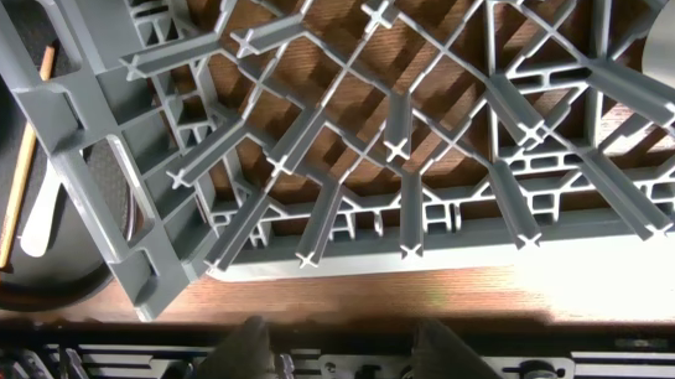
Q: Need the closer of the dishwasher rack seen at (396, 130) and the surface at (228, 136) to the camera. Tell me briefly.
A: Going with the dishwasher rack seen at (396, 130).
Q: Need the closer of the surface at (595, 312) and the surface at (123, 94) to the camera. Tell me briefly.
A: Going with the surface at (123, 94).
Q: Need the closer of the surface at (193, 330) and the surface at (550, 126) to the camera. Tell me briefly.
A: Going with the surface at (550, 126).
Q: Need the closer of the surface at (496, 326) and the surface at (83, 82) to the camera. Tell me briefly.
A: Going with the surface at (83, 82).
Q: Estimate how far the dishwasher rack seen at (396, 130) lies from the surface at (550, 126) in the physical scene. Measure in centimetres. Round it. Tell me briefly.
A: About 11 cm apart.
Q: distance the surface at (193, 330) and the surface at (83, 82)
Measure in centimetres. Round it. Answer in a sentence.
A: I'd say 27 cm.
